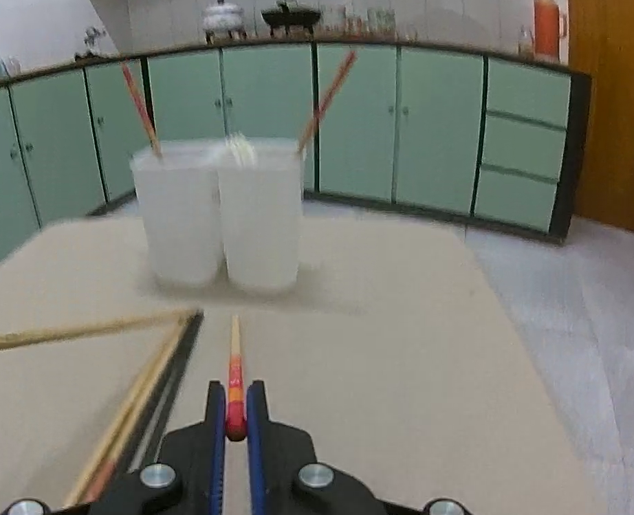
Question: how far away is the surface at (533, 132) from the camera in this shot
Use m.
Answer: Approximately 1.544 m.

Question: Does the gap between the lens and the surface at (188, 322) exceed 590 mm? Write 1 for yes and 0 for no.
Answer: 0

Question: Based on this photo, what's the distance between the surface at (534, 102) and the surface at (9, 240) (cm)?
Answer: It's about 217.9 cm.

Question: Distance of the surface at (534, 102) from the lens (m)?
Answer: Maybe 1.487 m.

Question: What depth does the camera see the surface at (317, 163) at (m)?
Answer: It's roughly 1.947 m from the lens.

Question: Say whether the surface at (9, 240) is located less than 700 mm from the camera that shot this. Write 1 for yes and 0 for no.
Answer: 0

